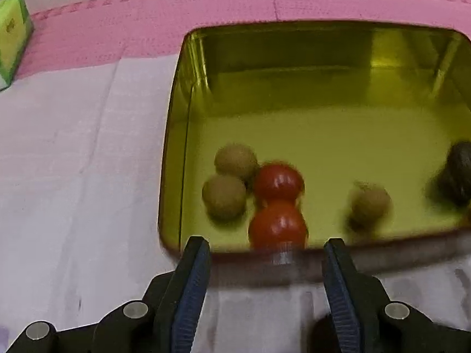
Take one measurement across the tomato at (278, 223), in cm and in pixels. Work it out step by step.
Actual span ≈ 2.9 cm
Endpoints: (249, 225), (305, 223)
Span in the image = √((305 − 249)² + (225 − 223)²) = 56 px
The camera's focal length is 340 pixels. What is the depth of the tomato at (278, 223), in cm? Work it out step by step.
Depth = focal length × actual span ÷ span in the image = 340 × 2.9 ÷ 56 = 17.6 cm
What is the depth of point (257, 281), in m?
0.167
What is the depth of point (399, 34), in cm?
25.2
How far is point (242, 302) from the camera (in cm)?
16.9
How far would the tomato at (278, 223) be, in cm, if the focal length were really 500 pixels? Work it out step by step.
Depth = focal length × actual span ÷ span in the image = 500 × 2.9 ÷ 56 = 25.9 cm
